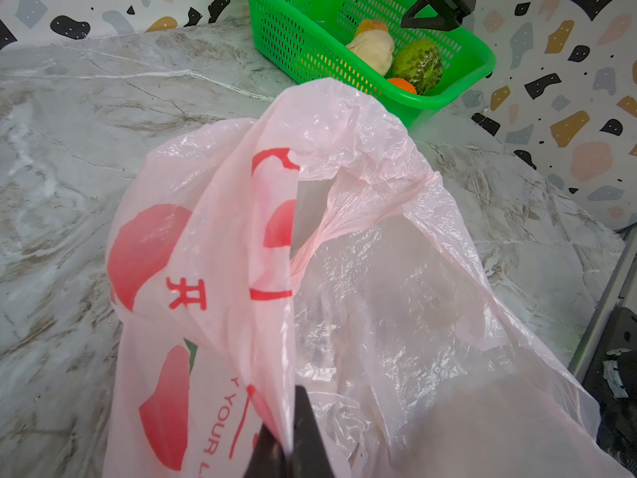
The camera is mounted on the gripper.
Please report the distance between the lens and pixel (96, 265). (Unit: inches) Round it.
9 inches
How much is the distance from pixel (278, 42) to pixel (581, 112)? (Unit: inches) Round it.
20 inches
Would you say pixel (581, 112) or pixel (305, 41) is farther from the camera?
pixel (581, 112)
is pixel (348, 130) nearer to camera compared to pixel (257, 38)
yes
